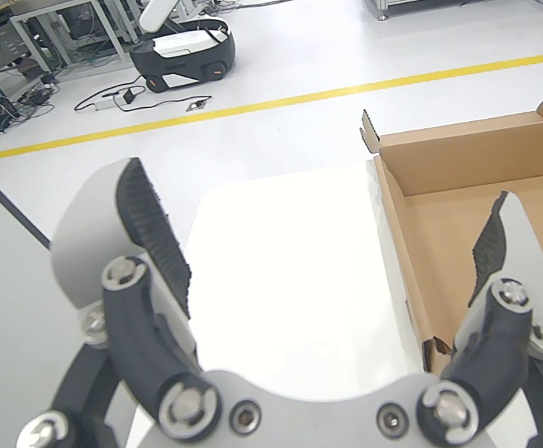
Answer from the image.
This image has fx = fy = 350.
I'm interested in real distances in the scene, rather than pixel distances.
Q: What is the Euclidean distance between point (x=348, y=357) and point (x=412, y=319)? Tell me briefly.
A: 8.3 cm
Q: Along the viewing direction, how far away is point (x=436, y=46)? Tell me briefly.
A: Close to 203.3 cm.
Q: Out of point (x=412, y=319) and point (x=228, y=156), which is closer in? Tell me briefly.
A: Pretty sure it's point (x=412, y=319).
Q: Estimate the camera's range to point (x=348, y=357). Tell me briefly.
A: About 30.5 cm from the camera.
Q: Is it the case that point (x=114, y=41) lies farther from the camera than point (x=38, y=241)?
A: Yes.
